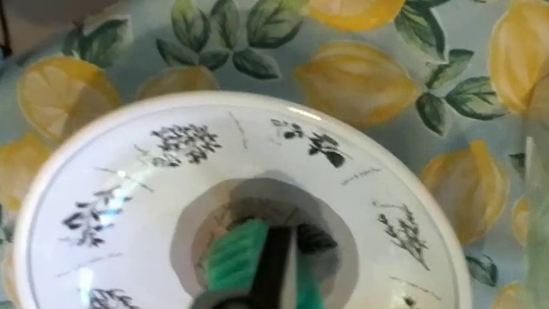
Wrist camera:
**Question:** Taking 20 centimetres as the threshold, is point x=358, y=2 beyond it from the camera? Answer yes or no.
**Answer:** yes

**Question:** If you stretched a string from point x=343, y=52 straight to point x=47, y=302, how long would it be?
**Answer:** 29.4 centimetres

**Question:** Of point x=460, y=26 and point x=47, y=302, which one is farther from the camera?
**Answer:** point x=47, y=302

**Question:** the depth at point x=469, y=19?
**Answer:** 40.1 centimetres

